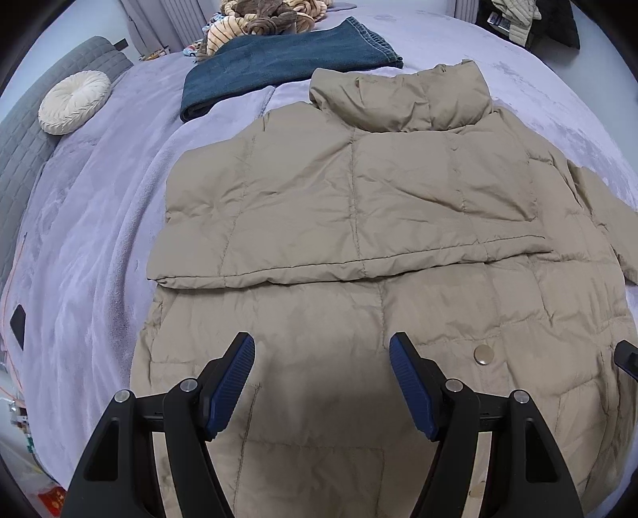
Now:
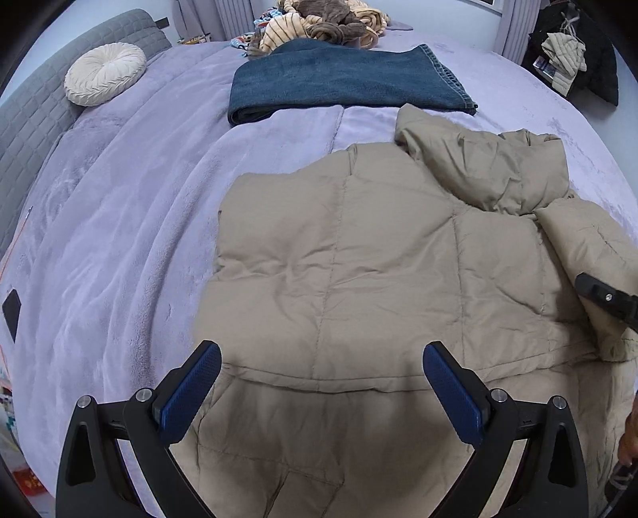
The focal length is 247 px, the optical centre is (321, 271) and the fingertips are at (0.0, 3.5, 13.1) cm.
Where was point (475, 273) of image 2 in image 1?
[367, 178]
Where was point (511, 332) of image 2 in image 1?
[417, 223]
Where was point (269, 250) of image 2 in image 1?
[199, 198]
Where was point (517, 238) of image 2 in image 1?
[422, 147]
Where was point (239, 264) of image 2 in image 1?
[180, 214]
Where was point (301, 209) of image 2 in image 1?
[220, 164]
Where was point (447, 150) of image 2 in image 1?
[344, 92]
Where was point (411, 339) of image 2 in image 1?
[298, 234]
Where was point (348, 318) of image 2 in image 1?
[248, 228]
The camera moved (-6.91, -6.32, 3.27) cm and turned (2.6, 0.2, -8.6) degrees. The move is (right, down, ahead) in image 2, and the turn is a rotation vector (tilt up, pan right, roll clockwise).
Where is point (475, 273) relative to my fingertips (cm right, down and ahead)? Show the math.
In image 1: (367, 178)
Lens distortion: too large to triangulate
Depth by eye ≈ 16.4 cm
Right of the camera ≈ 11.9 cm
Down from the camera ≈ 0.1 cm
From the fingertips = (right, down, depth) - fingertips = (11.9, 0.1, 16.4) - (0.0, 3.5, 13.1) = (11.9, -3.4, 3.3) cm
Between the fingers? no
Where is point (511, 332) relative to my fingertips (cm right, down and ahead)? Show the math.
In image 1: (417, 223)
Lens distortion: too large to triangulate
Depth by eye ≈ 14.2 cm
Right of the camera ≈ 14.5 cm
Down from the camera ≈ 4.6 cm
From the fingertips = (right, down, depth) - fingertips = (14.5, 4.6, 14.2) - (0.0, 3.5, 13.1) = (14.5, 1.1, 1.1) cm
Between the fingers? no
